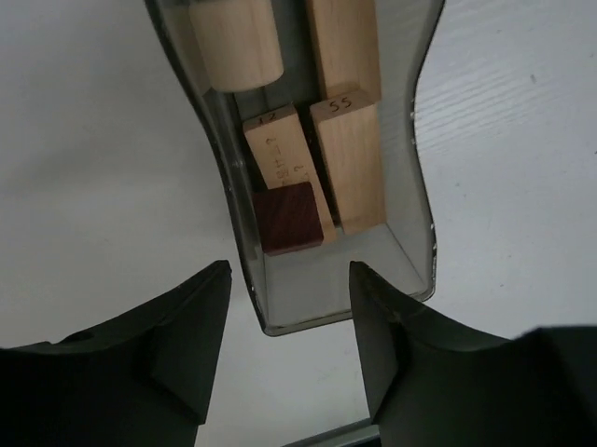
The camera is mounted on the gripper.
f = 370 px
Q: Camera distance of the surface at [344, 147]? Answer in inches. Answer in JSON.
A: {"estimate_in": 6.5}
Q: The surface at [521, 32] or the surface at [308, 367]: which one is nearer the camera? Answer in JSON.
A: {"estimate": "surface at [521, 32]"}
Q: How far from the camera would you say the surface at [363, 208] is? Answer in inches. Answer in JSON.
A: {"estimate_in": 7.5}
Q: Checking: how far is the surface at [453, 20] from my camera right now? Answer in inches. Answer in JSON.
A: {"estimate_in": 6.4}
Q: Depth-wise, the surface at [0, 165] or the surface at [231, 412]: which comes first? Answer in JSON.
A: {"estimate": "surface at [0, 165]"}
